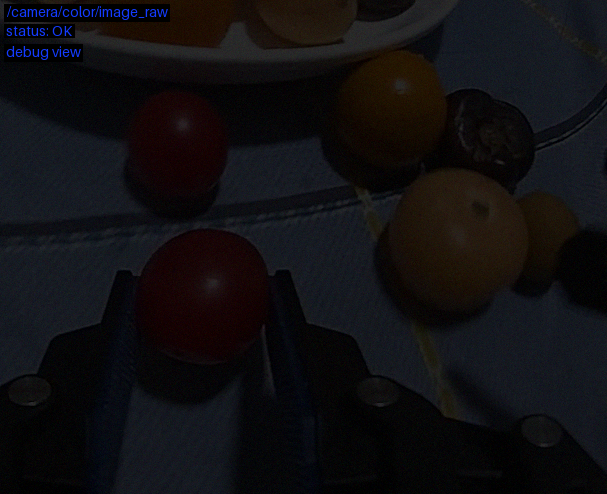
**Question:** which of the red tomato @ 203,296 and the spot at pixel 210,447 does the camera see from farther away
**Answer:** The spot at pixel 210,447

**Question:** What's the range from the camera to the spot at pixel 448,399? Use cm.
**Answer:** 15.4 cm

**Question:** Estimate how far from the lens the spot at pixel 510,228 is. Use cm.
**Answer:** 15.3 cm

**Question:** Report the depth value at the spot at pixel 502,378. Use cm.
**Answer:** 16.1 cm

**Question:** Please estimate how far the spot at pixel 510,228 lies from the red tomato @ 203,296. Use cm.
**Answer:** 9.2 cm

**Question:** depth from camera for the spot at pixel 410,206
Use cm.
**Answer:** 15.4 cm

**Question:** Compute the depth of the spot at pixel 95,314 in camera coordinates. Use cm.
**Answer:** 14.1 cm

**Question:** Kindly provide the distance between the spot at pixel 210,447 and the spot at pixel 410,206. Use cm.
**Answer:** 8.4 cm

